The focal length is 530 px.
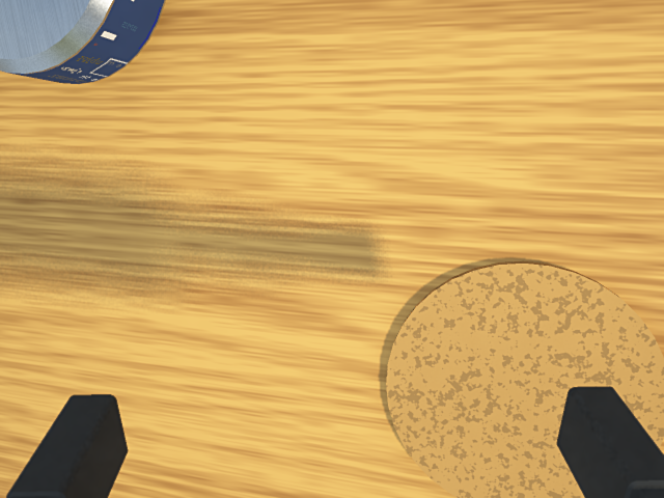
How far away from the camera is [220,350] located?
0.218m

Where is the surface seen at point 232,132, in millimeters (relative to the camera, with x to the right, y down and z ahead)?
(-38, -44, 202)

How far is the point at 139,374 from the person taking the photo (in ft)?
0.755

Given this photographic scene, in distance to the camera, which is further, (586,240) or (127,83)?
(127,83)

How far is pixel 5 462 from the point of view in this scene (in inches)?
10.15

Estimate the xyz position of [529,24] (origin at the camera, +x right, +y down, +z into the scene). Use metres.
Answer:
(0.064, -0.072, 0.171)

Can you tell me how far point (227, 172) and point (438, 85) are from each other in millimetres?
84

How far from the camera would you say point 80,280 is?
0.230 meters

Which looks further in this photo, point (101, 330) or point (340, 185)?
point (101, 330)

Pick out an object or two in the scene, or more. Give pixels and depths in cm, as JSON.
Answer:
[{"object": "coaster", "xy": [514, 376], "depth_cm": 18.6}]

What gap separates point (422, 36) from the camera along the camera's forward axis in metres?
0.180

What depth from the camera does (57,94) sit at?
0.717 feet

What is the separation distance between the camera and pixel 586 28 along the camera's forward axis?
0.549ft

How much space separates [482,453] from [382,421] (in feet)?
0.125

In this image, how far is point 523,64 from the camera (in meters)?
0.173

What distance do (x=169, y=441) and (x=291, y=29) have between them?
177mm

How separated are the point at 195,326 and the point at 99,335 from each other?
4.8 cm

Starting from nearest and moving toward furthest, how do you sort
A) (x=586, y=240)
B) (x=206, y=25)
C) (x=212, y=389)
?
1. (x=586, y=240)
2. (x=206, y=25)
3. (x=212, y=389)
